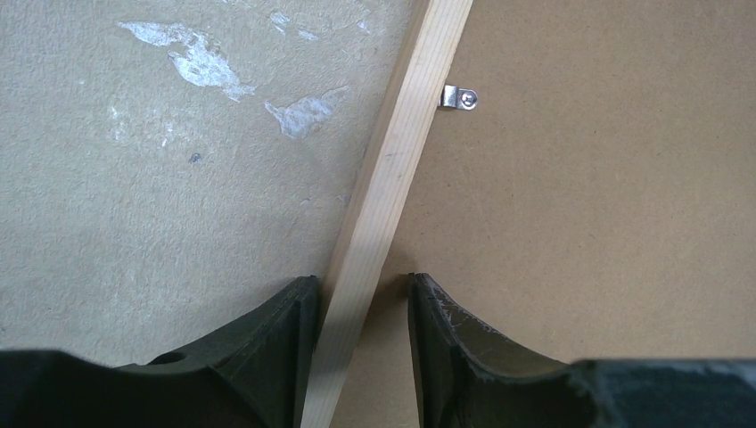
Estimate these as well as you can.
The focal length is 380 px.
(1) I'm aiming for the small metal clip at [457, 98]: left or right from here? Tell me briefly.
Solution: The small metal clip at [457, 98] lies to the gripper's right.
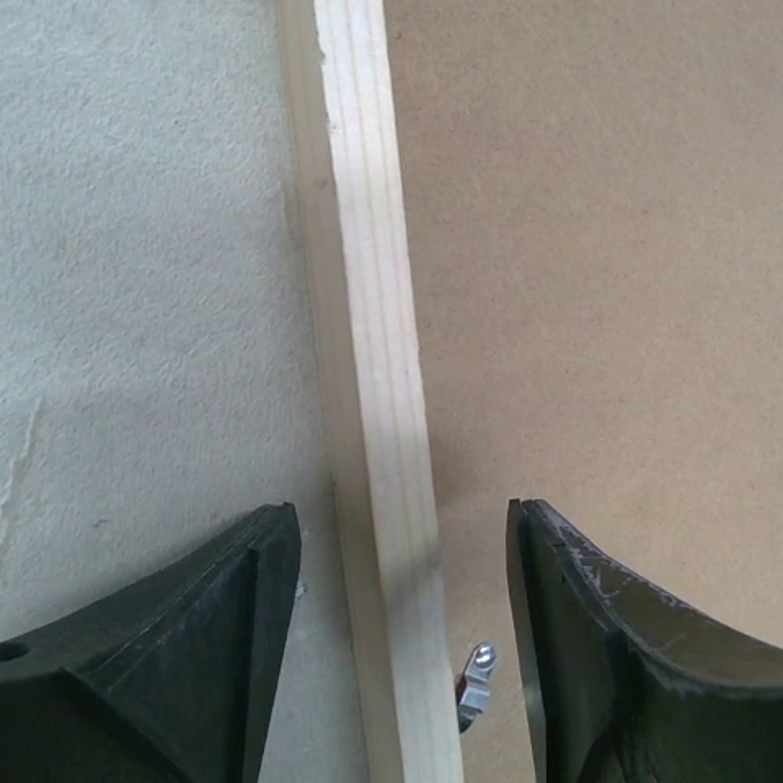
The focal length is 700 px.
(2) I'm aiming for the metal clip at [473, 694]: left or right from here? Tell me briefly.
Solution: The metal clip at [473, 694] lies to the gripper's right.
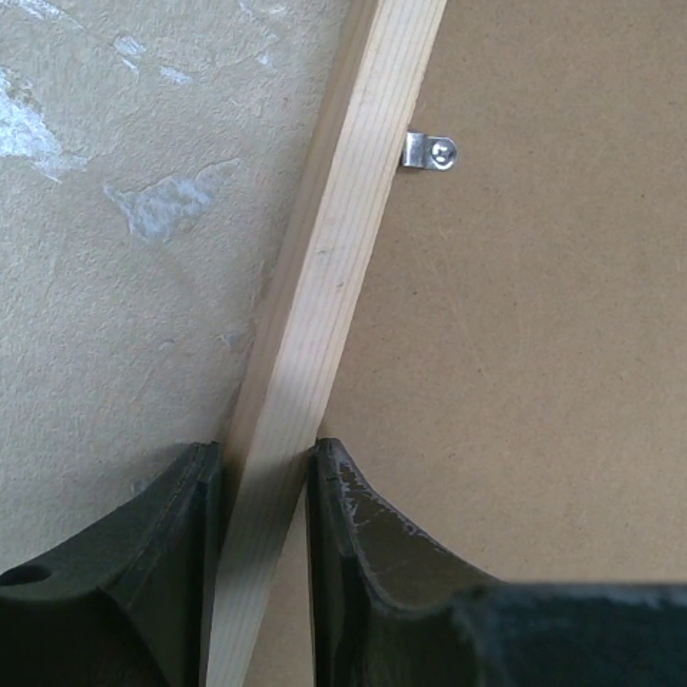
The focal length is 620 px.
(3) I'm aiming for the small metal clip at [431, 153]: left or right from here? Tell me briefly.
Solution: The small metal clip at [431, 153] lies to the gripper's right.
